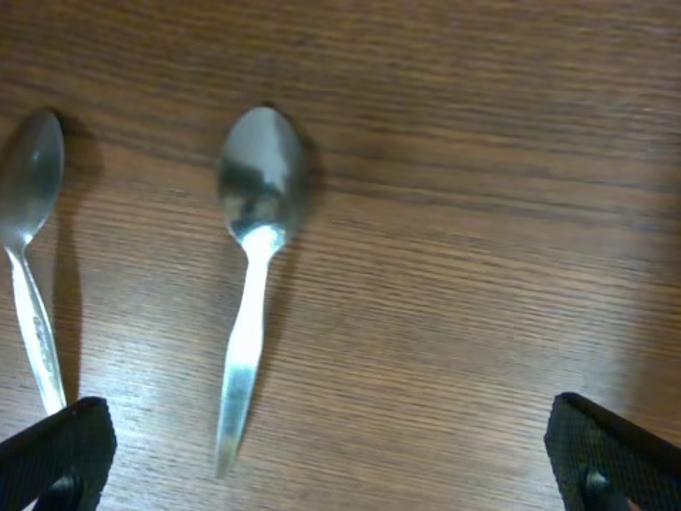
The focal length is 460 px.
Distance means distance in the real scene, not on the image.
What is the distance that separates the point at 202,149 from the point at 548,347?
0.415ft

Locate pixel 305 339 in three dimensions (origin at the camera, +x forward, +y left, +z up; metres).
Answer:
(0.158, 0.012, -0.029)

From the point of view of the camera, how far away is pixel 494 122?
13.2 cm

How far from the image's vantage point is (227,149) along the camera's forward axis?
0.446 feet

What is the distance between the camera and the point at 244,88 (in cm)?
13.6

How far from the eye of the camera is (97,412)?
0.291 feet

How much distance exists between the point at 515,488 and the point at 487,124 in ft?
0.419

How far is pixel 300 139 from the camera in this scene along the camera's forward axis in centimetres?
13.9

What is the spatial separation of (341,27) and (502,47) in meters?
0.045

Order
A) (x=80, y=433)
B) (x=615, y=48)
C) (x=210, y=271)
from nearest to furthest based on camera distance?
(x=80, y=433), (x=615, y=48), (x=210, y=271)

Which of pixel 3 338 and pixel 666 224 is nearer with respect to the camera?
pixel 666 224

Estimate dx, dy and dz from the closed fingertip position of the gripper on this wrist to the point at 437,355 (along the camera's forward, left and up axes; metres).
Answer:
(0.059, -0.035, 0.001)

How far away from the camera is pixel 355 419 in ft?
0.540

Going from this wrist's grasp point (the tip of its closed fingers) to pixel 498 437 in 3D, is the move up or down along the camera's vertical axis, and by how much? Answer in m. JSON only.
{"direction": "down", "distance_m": 0.029}

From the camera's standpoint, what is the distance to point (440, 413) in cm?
16.0

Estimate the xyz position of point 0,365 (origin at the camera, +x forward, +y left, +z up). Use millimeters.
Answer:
(177, 133, -43)

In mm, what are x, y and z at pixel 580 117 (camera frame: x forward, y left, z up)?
(129, -67, 39)

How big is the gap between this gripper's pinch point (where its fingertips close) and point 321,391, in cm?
6.9

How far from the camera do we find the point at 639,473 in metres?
0.069

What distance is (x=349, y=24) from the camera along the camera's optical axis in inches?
5.06

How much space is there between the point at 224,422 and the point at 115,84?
0.122 metres

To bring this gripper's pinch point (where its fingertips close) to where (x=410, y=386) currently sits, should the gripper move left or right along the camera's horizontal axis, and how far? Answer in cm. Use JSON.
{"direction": "right", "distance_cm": 2.6}

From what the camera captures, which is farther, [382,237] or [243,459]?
[243,459]

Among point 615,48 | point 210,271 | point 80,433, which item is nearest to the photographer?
point 80,433

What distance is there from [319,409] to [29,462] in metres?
0.107

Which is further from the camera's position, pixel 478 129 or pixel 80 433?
pixel 478 129

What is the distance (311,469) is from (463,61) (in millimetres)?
149
